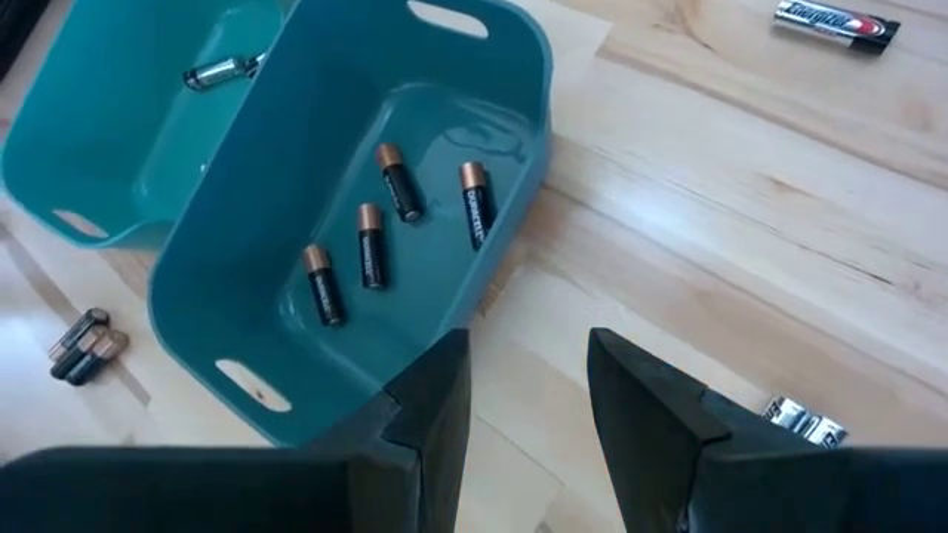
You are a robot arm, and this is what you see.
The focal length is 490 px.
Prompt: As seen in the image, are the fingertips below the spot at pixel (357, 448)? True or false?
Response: False

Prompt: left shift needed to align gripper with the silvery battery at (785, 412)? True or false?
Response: False

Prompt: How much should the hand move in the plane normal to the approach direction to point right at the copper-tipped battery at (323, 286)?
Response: Left: 10.2 centimetres and down: 5.1 centimetres

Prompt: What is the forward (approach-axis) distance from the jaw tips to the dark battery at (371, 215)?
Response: Approximately 17.7 centimetres

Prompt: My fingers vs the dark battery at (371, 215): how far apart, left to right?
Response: Left: 7.4 centimetres

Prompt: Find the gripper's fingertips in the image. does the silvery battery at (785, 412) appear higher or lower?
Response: Lower

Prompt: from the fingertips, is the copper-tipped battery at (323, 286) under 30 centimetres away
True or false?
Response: True

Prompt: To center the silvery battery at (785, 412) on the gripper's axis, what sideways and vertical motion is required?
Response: Right: 11.7 centimetres and down: 6.9 centimetres

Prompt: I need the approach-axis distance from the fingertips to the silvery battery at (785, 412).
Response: Approximately 7.1 centimetres

